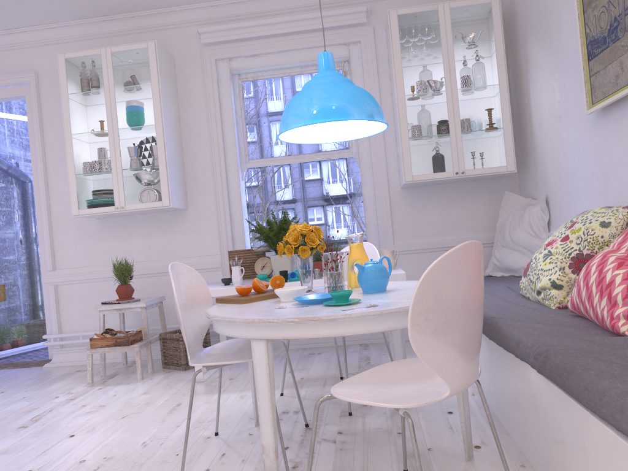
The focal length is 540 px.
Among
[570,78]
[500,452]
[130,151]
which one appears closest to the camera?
[500,452]

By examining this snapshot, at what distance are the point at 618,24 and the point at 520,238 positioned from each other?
1755mm

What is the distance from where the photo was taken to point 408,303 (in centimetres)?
193

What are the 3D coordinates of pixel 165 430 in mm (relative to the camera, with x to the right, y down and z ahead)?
(-747, 978, 2732)

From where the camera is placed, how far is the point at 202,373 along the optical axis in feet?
11.9

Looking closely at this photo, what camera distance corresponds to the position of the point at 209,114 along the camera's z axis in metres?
4.59

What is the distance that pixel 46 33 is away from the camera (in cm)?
472

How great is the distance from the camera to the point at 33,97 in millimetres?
4730

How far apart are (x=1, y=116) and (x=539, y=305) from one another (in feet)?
17.5

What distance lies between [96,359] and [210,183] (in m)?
1.80

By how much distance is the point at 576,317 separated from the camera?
6.92 ft

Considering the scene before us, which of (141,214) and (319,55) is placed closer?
(319,55)

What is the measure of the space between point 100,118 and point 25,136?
194cm

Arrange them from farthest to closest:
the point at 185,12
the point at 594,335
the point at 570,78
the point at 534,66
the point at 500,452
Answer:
the point at 185,12 → the point at 534,66 → the point at 570,78 → the point at 594,335 → the point at 500,452

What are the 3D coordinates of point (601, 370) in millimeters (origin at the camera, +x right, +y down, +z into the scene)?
(742, 348, 1401)

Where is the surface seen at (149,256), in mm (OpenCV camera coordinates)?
(-1409, 181, 4655)

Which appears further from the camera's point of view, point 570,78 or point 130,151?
point 130,151

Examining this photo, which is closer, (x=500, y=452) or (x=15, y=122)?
(x=500, y=452)

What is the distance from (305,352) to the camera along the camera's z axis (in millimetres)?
4272

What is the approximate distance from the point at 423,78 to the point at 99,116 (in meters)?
2.52

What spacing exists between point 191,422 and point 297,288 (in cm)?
100

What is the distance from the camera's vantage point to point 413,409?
8.81ft

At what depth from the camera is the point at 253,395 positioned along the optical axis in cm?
265
